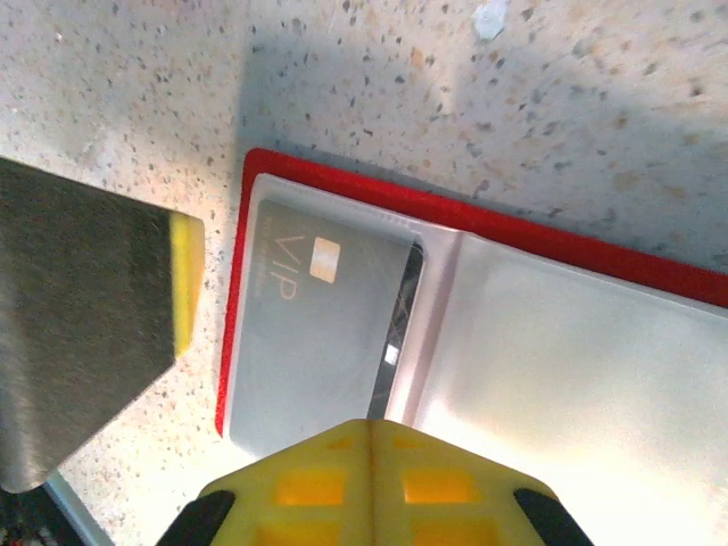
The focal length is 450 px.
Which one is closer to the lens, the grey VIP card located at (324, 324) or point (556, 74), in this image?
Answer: Point (556, 74).
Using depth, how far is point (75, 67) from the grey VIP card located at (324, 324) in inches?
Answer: 6.5 inches.
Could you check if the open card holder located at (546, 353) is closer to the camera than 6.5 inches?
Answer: Yes.
